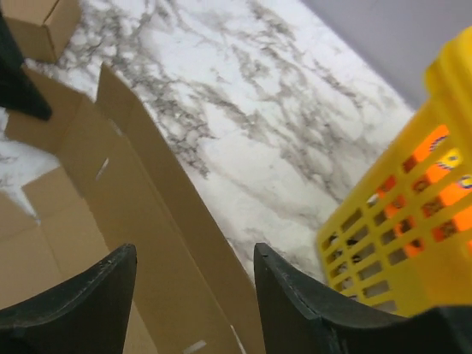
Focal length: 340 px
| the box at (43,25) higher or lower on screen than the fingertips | Higher. |
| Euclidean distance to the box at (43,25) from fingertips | 0.359m. |
